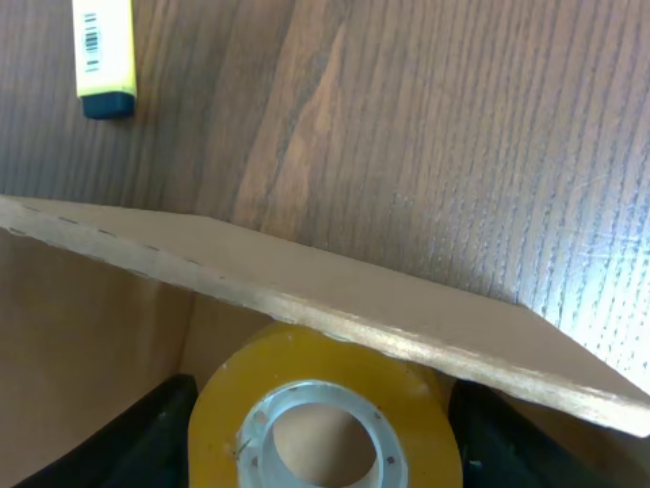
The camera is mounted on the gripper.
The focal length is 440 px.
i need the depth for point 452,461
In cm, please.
That's 8 centimeters.

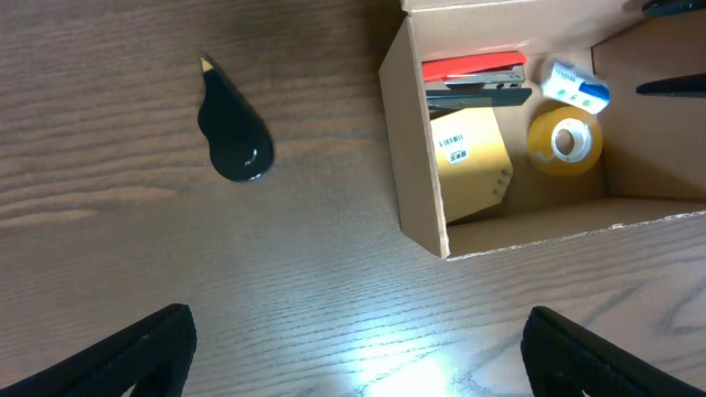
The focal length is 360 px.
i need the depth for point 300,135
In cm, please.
That's 28 centimeters.

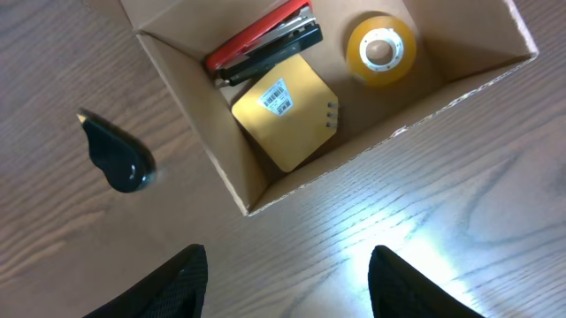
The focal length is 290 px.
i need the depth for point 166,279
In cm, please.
That's 7 centimeters.

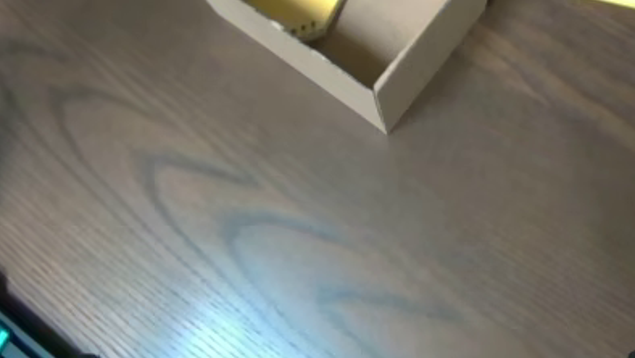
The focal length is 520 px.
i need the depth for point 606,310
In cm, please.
That's 37 centimeters.

